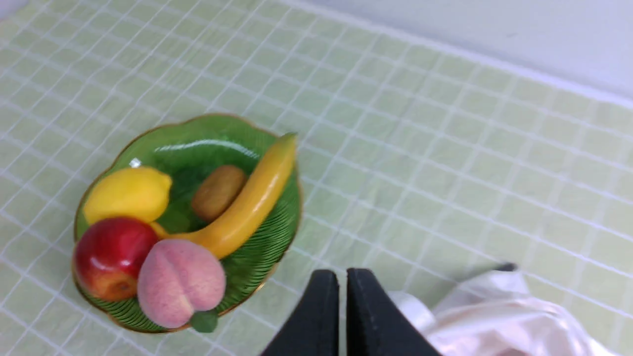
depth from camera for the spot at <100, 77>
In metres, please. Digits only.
0.561

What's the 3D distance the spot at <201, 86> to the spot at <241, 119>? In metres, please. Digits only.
0.090

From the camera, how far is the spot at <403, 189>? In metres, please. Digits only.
0.467

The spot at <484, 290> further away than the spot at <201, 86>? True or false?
false

